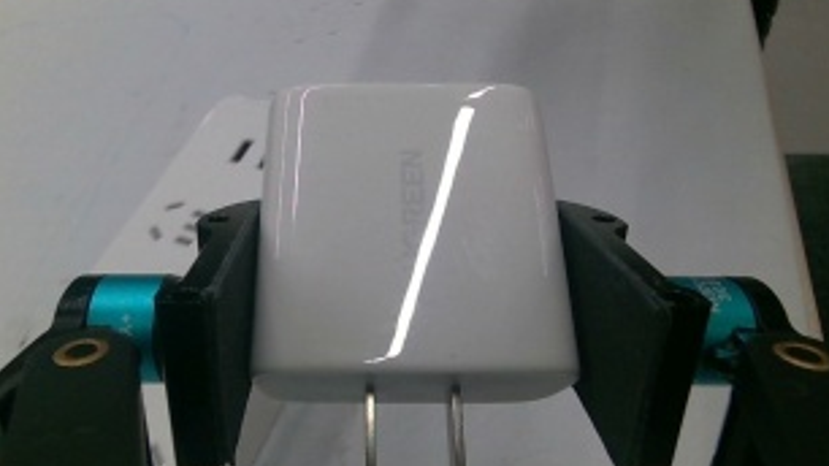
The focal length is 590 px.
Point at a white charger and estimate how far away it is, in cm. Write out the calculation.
Pixel: (413, 310)
Edge pixels: (258, 291), (567, 291)
Apparent size = 567 - 258 = 309 px
Real size: about 4.8 cm
Distance = focal length * real size / apparent size = 590 * 4.8 / 309 = 9.2 cm
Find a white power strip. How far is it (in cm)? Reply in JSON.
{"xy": [209, 180], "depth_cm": 24.2}
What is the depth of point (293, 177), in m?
0.100
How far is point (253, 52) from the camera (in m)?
0.336
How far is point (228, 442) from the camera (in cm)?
8.2
